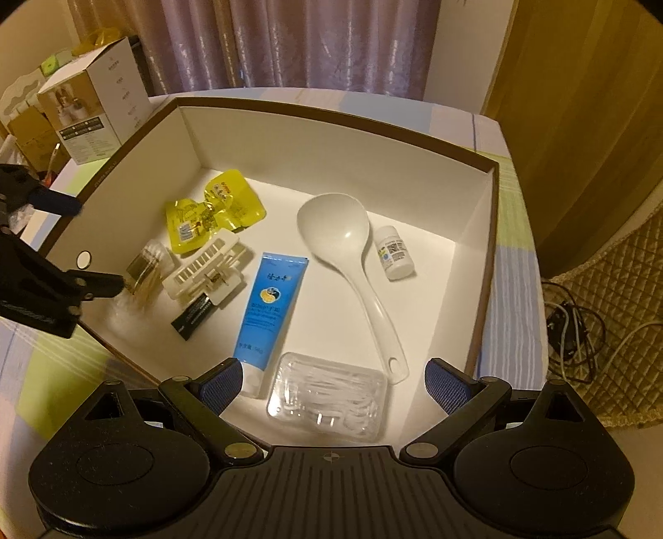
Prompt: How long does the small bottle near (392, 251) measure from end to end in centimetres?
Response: Probably 5.2 cm.

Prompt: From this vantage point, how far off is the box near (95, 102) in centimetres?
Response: That's 29.6 cm.

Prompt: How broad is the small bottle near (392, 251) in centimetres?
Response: roughly 2.6 cm

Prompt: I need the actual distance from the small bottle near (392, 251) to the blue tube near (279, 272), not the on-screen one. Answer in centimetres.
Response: Looks like 10.5 cm.

